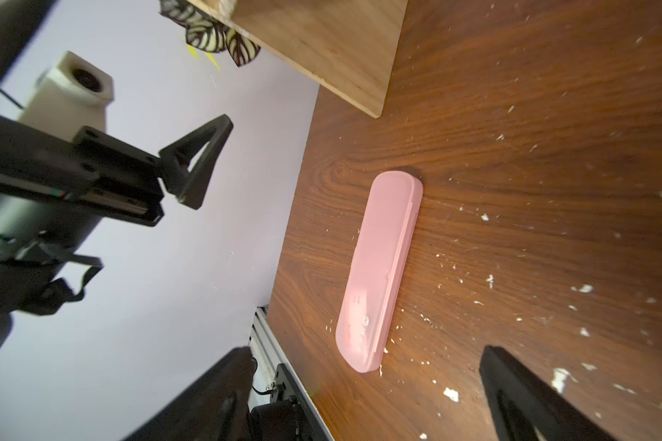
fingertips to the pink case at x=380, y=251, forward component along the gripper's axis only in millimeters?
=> 179 mm
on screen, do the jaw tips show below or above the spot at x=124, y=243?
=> Below
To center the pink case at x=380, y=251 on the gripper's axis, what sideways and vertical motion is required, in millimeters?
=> Right 21 mm, down 68 mm
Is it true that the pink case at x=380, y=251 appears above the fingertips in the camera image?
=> Yes
